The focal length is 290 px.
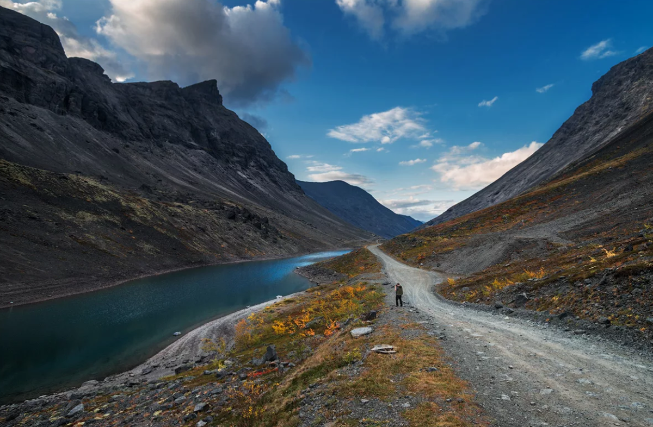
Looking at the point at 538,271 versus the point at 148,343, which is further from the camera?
the point at 148,343

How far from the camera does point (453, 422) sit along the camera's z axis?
7.85 metres

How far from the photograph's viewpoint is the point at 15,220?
6688 cm

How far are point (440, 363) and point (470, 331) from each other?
632 cm

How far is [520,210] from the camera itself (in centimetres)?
7325

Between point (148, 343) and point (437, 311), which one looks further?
point (148, 343)

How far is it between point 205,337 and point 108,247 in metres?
63.5

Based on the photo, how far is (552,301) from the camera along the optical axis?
1903cm

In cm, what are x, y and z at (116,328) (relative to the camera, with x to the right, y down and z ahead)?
(-2848, 1559, 3941)

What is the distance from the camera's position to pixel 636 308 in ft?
45.9

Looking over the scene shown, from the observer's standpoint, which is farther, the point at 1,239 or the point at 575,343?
the point at 1,239

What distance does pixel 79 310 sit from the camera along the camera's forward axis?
154 feet

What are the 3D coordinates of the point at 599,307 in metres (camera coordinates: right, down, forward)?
(14.69, 5.05, 15.66)

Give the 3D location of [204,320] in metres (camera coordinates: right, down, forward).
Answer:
(-18.38, 16.09, 43.78)

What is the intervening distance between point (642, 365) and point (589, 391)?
11.6 ft

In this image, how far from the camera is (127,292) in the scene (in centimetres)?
6016

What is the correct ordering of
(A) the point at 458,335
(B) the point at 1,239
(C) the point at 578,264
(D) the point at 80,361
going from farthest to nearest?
1. (B) the point at 1,239
2. (D) the point at 80,361
3. (C) the point at 578,264
4. (A) the point at 458,335

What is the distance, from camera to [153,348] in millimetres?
33062

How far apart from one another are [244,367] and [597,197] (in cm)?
6966

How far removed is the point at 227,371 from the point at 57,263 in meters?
65.5

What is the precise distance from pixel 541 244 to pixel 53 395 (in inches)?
2242

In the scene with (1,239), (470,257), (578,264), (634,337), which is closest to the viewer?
(634,337)

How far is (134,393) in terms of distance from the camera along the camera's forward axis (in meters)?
20.6
